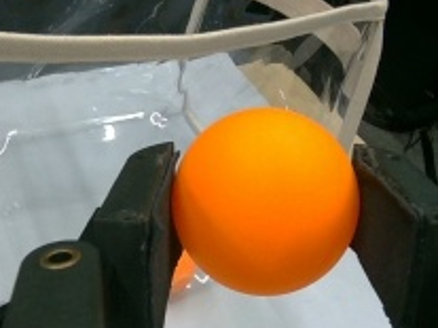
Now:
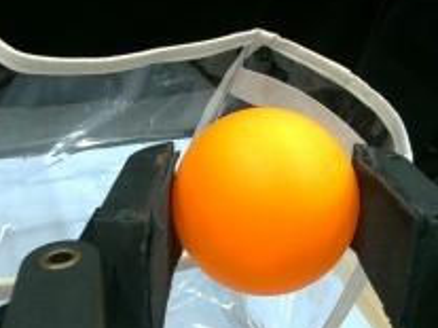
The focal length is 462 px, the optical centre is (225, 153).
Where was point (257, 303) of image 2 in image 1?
hidden
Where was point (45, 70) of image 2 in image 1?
out of view
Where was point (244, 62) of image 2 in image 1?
out of view
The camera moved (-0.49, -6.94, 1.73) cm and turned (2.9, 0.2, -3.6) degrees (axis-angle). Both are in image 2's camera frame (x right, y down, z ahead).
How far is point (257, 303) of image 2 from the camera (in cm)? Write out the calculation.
Match in image 1: hidden, so can't triangulate
Depth ≈ 39.4 cm
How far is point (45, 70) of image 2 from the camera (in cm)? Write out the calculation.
Match in image 1: out of view, so can't triangulate
Depth ≈ 23.6 cm
